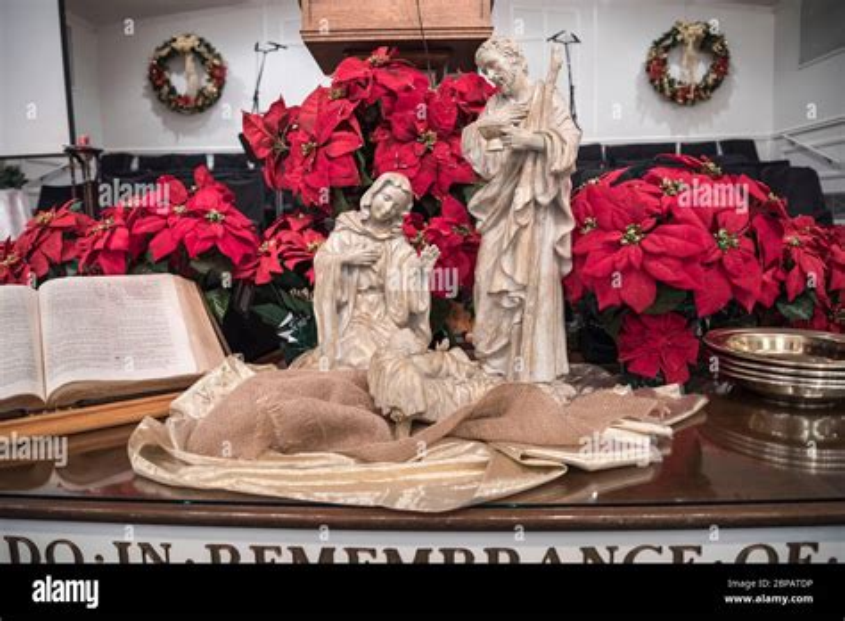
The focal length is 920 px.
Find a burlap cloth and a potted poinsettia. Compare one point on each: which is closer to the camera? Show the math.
Burlap cloth: pixel (364, 443), depth ≈ 161.4 cm
Potted poinsettia: pixel (346, 166), depth ≈ 196.3 cm
Comparison: 161.4 < 196.3
Closer to the camera: burlap cloth
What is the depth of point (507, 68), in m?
1.776
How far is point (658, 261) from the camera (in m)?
1.821
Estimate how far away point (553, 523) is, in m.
1.462
